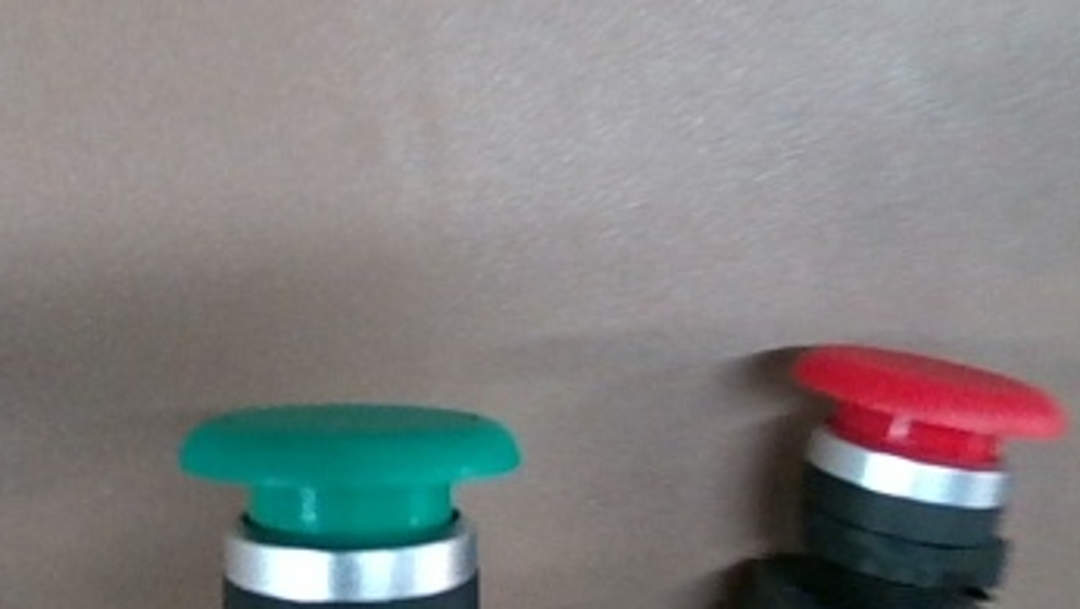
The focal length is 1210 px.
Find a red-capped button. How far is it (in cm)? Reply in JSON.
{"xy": [922, 407], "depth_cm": 16.9}
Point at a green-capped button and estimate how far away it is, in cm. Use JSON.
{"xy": [341, 476], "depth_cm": 12.7}
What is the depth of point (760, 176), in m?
0.189
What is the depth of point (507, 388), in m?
0.193
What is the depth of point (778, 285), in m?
0.192
